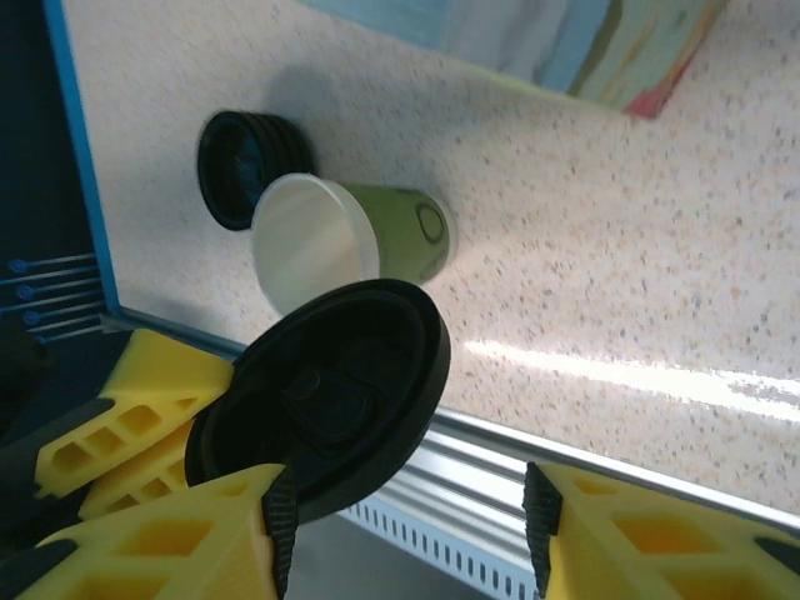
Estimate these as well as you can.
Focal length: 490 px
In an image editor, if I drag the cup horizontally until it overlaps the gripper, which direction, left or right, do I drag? right
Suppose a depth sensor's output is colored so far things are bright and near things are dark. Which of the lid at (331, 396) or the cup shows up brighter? the cup
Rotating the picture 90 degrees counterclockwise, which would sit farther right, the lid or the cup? the lid
